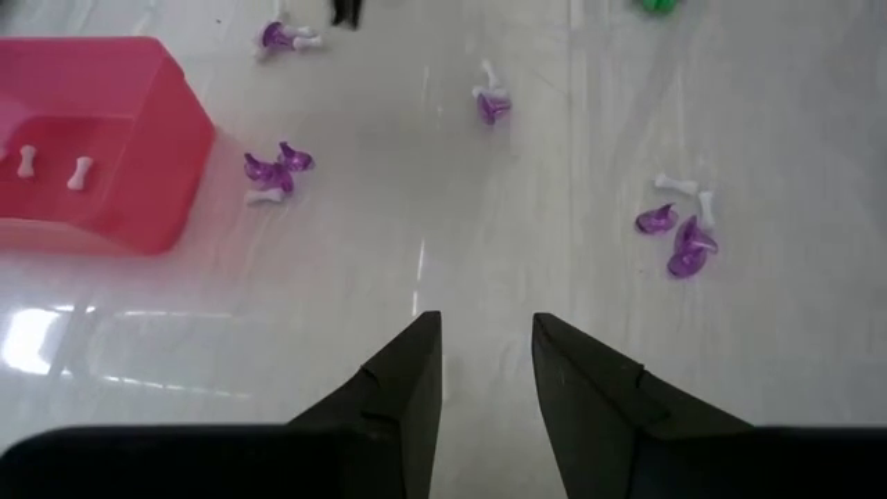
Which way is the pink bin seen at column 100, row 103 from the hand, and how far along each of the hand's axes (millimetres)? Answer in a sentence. Go 263 mm left, 48 mm up and 243 mm forward.
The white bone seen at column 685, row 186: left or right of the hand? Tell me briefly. Right.
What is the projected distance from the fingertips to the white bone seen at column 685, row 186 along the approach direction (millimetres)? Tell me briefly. Roughly 171 mm ahead of the tips.
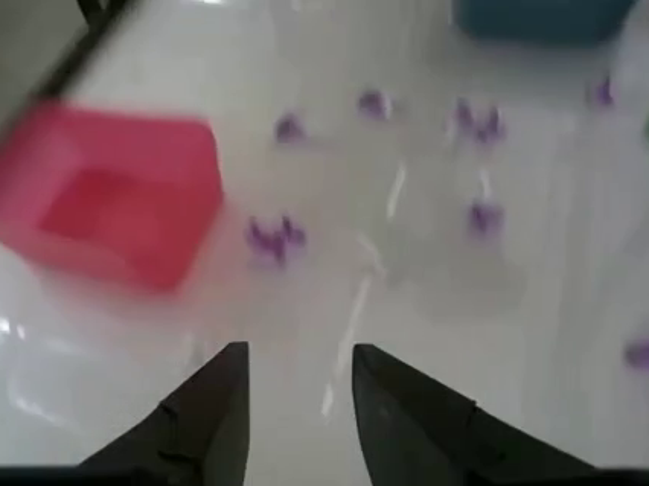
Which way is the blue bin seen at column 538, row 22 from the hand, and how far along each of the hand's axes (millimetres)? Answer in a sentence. Go 223 mm right, 118 mm up and 360 mm forward.
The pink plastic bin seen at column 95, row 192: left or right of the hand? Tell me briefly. Left.
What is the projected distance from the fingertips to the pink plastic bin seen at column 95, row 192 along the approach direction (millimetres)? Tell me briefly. Roughly 352 mm ahead of the tips.
